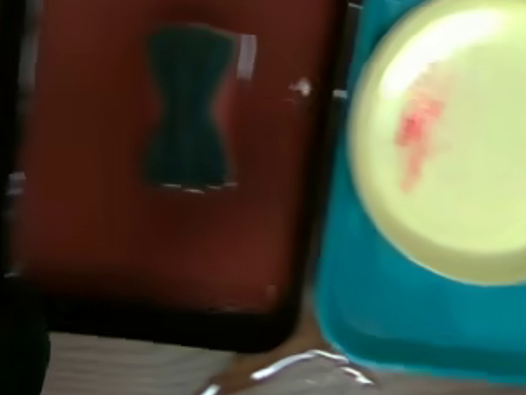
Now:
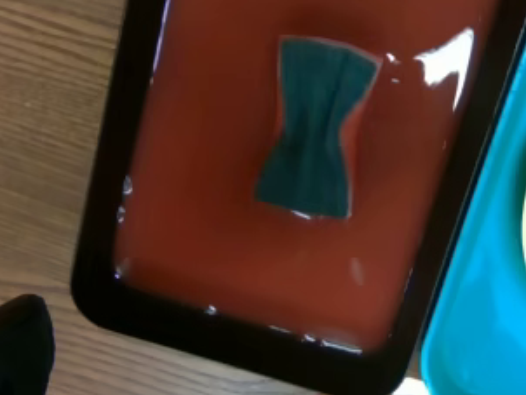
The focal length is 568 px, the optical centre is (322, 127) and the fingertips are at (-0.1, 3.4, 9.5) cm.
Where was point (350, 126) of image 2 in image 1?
[219, 100]
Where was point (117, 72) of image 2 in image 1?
out of view
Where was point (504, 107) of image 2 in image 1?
[349, 66]
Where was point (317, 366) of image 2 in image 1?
[220, 329]
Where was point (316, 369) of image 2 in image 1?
[218, 332]
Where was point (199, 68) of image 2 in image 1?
[71, 65]
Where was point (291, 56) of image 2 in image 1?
[157, 43]
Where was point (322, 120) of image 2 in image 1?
[192, 98]
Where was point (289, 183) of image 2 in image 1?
[172, 162]
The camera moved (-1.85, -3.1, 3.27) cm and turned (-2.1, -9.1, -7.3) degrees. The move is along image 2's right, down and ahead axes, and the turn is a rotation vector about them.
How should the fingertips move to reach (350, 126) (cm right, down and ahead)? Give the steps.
In image 1: (219, 100)
Lens distortion: small
With the camera's turn undone = (219, 100) rotated by (2.1, 9.1, 7.3) degrees = (315, 73)
Shift in y = 73 − 126 = -53 px
Pixels from centre = 73 − 127 = -54 px
Depth = (focal length × move down − pixels from centre × move ahead) ÷ shift = (568 × (-3.1) − (-54) × 3.27) ÷ (-53) = (-1760.8 − (-176.58)) ÷ (-53) = -1584.22 ÷ (-53) = 29.9 cm
Right of the camera = (x − centre x) × depth ÷ focal length = (350 − 322) × 29.9 ÷ 568 = 1.5 cm
Down from the camera = (y − centre y) × depth ÷ focal length = (126 − 127) × 29.9 ÷ 568 = -0.1 cm
Offset = (right, down, depth) − fingertips = (1.5, -0.1, 29.9) − (-0.1, 3.4, 9.5) = (1.6, -3.5, 20.4) cm
Is that point where the fingertips would close? no
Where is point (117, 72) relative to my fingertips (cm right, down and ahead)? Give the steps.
In image 1: out of view, so can't triangulate
Depth ≈ 29.9 cm
Right of the camera = (x − centre x) × depth ÷ focal length = (117 − 322) × 29.9 ÷ 568 = -10.8 cm
Down from the camera = (y − centre y) × depth ÷ focal length = (72 − 127) × 29.9 ÷ 568 = -2.9 cm
Offset = (right, down, depth) − fingertips = (-10.8, -2.9, 29.9) − (-0.1, 3.4, 9.5) = (-10.7, -6.3, 20.4) cm
Is that point where the fingertips would close? no
